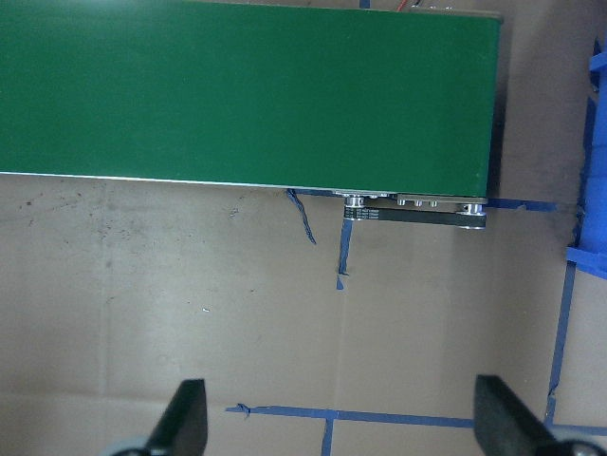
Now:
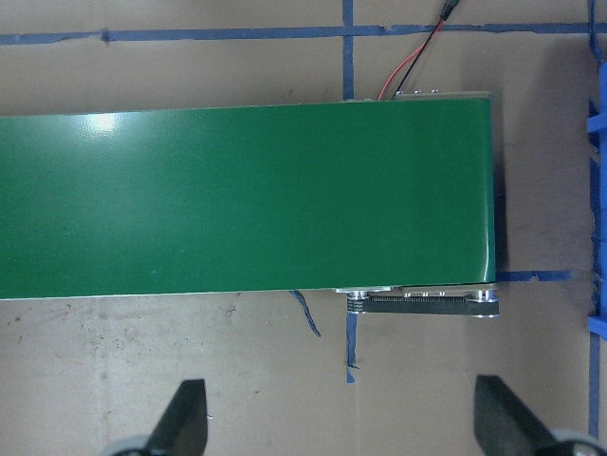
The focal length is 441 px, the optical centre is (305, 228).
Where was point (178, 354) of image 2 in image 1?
[181, 249]
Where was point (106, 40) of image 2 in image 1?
out of view
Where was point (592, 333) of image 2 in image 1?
[569, 262]
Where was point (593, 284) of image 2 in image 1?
[576, 217]
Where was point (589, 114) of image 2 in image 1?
[593, 53]
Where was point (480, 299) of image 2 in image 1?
[469, 212]
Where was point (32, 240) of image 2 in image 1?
[51, 119]
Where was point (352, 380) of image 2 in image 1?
[341, 287]
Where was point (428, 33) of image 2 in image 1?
out of view
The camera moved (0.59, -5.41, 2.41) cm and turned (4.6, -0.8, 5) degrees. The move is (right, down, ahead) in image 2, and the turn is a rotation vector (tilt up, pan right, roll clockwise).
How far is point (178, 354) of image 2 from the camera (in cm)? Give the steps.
In image 1: (181, 249)
Lens distortion: small
With the camera's turn undone = (181, 249) rotated by (-4.6, 0.8, -5) degrees = (191, 295)
Shift in y = 295 - 354 = -59 px
Pixels from centre = 295 - 228 = 67 px
Depth = (focal length * move down - pixels from centre * move ahead) / shift = (441 * (-5.41) - 67 * 2.41) / (-59) = (-2385.81 - 161.47) / (-59) = -2547.28 / (-59) = 43.2 cm
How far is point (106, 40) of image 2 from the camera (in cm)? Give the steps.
In image 1: out of view, so can't triangulate
Depth ~ 42.7 cm
